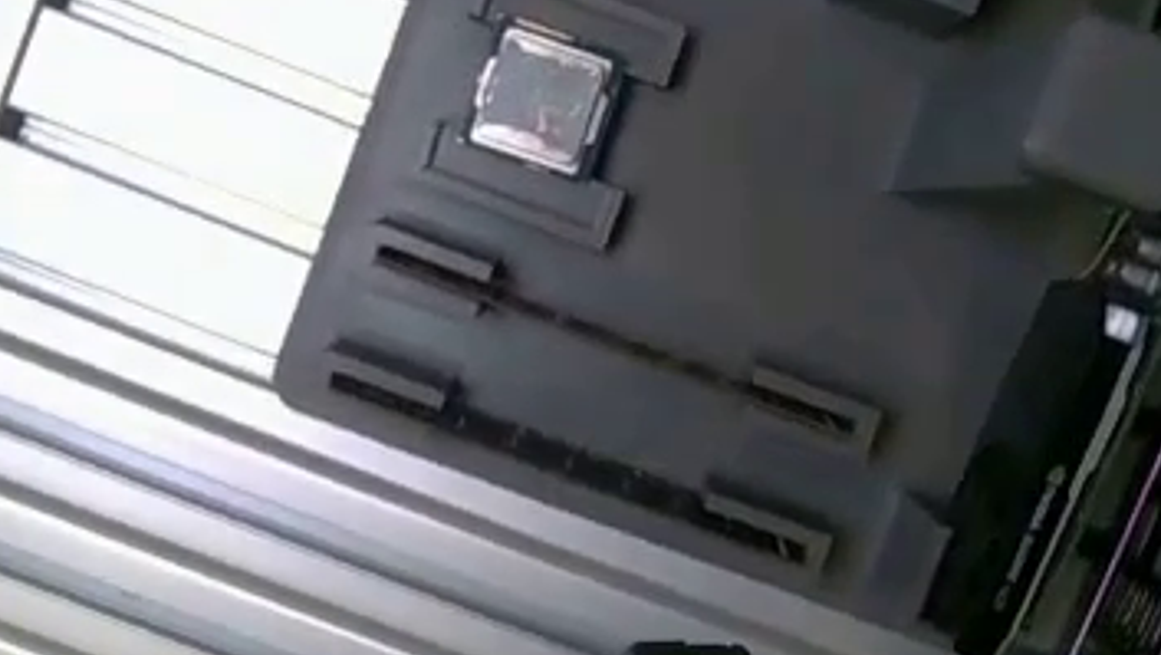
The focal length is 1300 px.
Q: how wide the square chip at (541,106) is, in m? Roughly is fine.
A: The square chip at (541,106): about 0.03 m.
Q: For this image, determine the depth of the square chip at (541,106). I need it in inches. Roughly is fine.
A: Estimated at 14 in.
